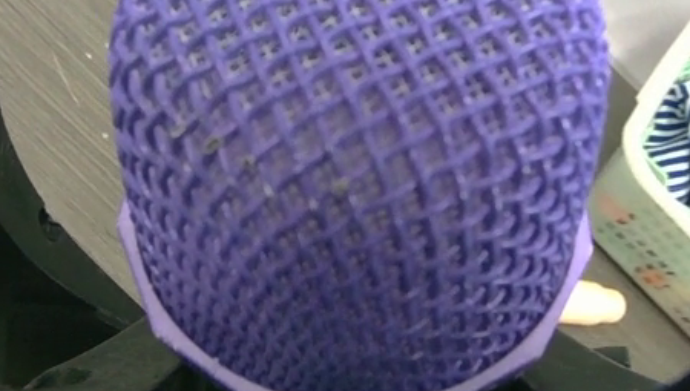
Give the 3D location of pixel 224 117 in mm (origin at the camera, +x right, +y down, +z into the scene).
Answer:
(-11, -7, 63)

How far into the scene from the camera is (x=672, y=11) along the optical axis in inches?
23.49

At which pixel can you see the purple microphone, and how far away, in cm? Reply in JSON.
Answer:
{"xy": [361, 141], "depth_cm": 6.2}

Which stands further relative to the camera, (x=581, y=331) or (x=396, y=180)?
(x=581, y=331)

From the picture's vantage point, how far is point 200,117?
0.210ft

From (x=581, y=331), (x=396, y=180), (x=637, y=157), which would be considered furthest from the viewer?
(x=581, y=331)

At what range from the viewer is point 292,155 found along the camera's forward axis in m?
0.062

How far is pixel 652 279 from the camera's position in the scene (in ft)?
1.590

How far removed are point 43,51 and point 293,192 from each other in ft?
1.174

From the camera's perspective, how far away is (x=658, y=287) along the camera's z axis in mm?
486

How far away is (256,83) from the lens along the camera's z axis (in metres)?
0.063

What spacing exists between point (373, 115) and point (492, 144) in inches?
0.46

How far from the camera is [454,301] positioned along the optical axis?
67 millimetres

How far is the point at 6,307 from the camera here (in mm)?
145

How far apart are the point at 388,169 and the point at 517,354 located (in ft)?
0.089

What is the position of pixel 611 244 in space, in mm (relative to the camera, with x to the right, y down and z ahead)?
(202, 37, 496)

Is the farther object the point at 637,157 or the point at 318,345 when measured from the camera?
the point at 637,157

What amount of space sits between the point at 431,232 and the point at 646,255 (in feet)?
1.503
